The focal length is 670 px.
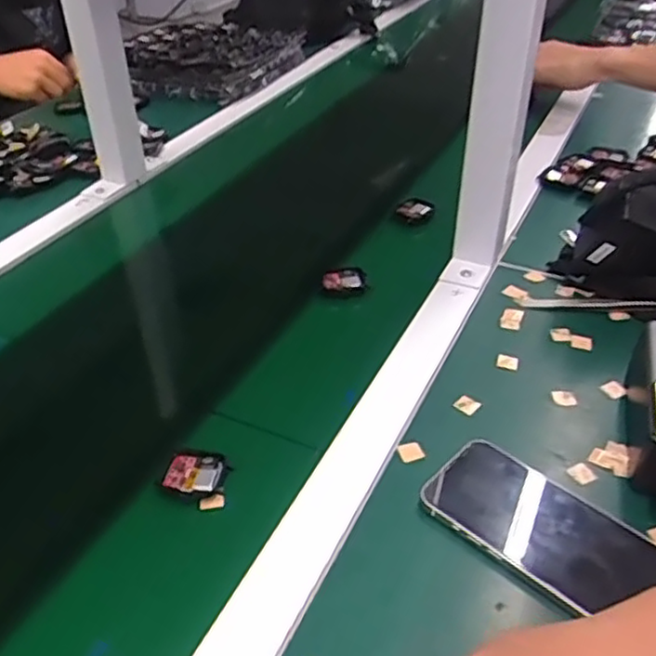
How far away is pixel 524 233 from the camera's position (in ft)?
2.558

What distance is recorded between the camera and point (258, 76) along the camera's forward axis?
1128 millimetres

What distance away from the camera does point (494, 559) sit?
0.400 m

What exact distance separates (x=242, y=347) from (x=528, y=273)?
20.30 inches

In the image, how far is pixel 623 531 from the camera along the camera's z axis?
1.345ft

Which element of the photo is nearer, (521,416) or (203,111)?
(521,416)

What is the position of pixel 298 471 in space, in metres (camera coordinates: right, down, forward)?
(-0.022, 0.106, 0.493)

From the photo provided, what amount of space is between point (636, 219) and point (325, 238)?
518 millimetres

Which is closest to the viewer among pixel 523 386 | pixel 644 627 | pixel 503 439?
pixel 644 627

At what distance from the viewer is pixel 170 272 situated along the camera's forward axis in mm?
964

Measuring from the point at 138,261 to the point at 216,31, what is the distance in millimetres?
566

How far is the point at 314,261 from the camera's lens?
3.331 ft

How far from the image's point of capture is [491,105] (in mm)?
673

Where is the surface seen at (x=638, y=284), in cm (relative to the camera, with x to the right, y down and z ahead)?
(26.7, -3.7, 59.2)

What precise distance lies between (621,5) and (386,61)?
1.980ft

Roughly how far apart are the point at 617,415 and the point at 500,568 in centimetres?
17.3

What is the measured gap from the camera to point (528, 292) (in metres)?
0.624

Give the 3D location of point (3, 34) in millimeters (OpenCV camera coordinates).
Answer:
(-635, -573, 1308)

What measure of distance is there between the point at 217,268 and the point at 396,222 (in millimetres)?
343

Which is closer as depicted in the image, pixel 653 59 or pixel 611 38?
pixel 653 59

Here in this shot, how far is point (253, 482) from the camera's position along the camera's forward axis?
0.502 meters

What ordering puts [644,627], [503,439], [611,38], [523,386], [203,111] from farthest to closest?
1. [611,38]
2. [203,111]
3. [523,386]
4. [503,439]
5. [644,627]

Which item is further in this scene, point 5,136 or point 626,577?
point 5,136
